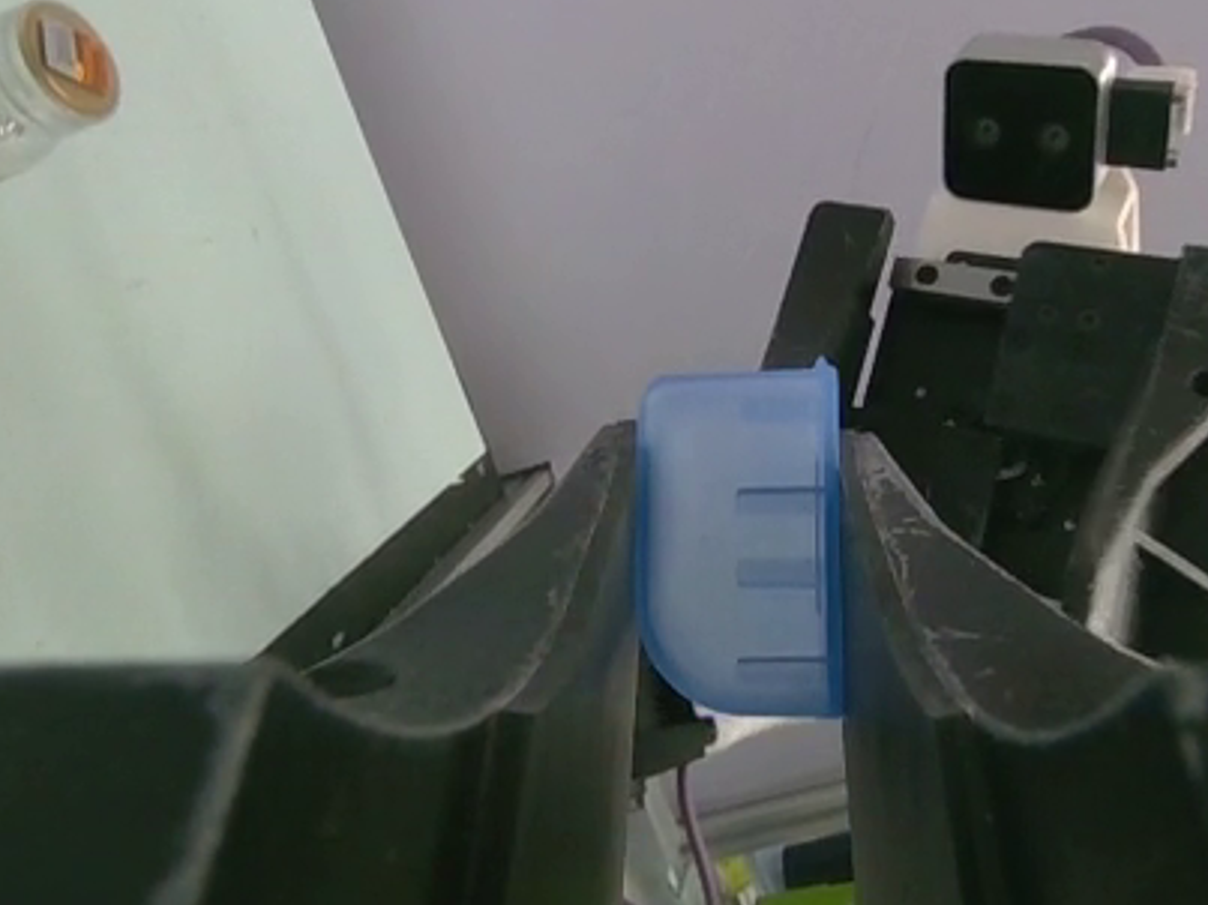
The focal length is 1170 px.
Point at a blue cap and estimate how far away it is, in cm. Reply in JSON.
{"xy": [738, 468], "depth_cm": 13.0}
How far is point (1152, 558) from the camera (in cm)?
24.3
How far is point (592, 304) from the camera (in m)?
0.829
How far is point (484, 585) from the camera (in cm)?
9.6
